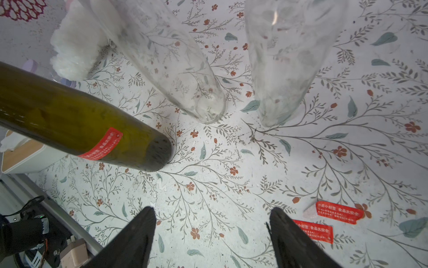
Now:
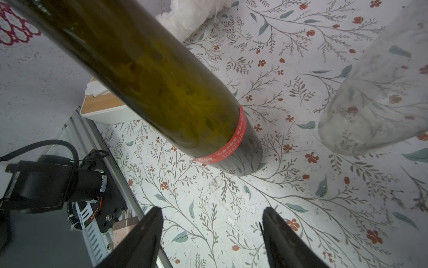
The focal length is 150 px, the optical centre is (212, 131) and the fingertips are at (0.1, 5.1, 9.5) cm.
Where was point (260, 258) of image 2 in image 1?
[175, 221]
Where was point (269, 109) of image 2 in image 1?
[163, 108]
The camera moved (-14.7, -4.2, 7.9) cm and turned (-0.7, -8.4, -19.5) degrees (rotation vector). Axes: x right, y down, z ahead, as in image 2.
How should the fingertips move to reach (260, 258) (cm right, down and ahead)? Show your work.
Match in image 1: (175, 221)
Lens distortion: small
Corrected for the turn = (175, 221) rotated by (0.7, 8.4, 19.5) degrees = (171, 202)
Disparity in x = 171 - 260 = -89 px
Pixels from centre = 171 - 212 = -41 px
Depth = (focal length * move right - pixels from centre * move ahead) / disparity = (150 * (-14.7) - (-41) * 7.9) / (-89) = (-2205 - (-323.9)) / (-89) = -1881.1 / (-89) = 21.1 cm
Right of the camera ≈ 6.9 cm
Down from the camera ≈ 16.7 cm
Offset = (right, down, depth) - fingertips = (6.9, 16.7, 21.1) - (0.1, 5.1, 9.5) = (6.8, 11.6, 11.6) cm
If I closed now, would that point be between the fingertips? no
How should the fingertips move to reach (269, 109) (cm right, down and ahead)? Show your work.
Match in image 1: (163, 108)
Lens distortion: small
Corrected for the turn = (163, 108) rotated by (0.7, 8.4, 19.5) degrees = (196, 96)
Disparity in x = 196 - 269 = -73 px
Pixels from centre = 196 - 212 = -16 px
Depth = (focal length * move right - pixels from centre * move ahead) / disparity = (150 * (-14.7) - (-16) * 7.9) / (-73) = (-2205 - (-126.4)) / (-73) = -2078.6 / (-73) = 28.5 cm
Right of the camera ≈ 10.9 cm
Down from the camera ≈ -3.8 cm
Offset = (right, down, depth) - fingertips = (10.9, -3.8, 28.5) - (0.1, 5.1, 9.5) = (10.8, -8.9, 19.0) cm
If I closed now, would that point be between the fingertips? no
